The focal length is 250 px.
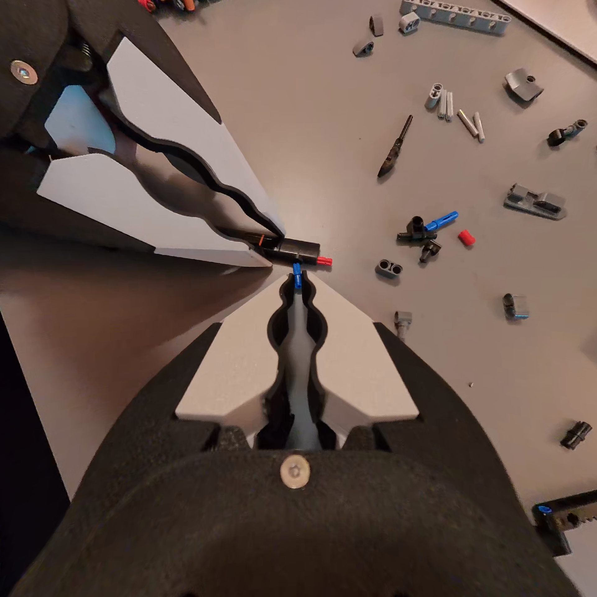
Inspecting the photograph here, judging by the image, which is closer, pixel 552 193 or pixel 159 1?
pixel 552 193

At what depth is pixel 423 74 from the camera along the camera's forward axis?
7.79 inches

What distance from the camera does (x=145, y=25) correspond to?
95 millimetres

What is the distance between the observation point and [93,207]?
0.323 ft

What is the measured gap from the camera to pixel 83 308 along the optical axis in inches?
6.09

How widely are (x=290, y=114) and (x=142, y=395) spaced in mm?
210

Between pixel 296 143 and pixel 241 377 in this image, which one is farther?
pixel 296 143

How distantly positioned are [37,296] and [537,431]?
0.300 metres

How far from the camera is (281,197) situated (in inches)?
6.80

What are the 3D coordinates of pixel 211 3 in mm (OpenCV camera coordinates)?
(-78, -262, 223)

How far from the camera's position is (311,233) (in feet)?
0.543

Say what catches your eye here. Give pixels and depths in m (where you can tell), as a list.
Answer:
- long grey beam [455, 16]: 0.206 m
- blue pin [297, 274]
- black assembly [297, 250]: 0.156 m

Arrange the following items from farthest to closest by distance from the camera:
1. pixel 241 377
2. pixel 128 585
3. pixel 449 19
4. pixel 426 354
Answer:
pixel 449 19 → pixel 426 354 → pixel 241 377 → pixel 128 585

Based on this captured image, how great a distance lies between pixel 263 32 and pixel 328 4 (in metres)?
0.065

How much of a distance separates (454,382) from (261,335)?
11.8 cm

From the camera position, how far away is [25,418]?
0.143 meters

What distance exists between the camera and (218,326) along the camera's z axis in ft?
0.302

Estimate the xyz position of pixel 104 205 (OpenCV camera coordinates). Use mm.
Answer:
(-78, -37, 100)
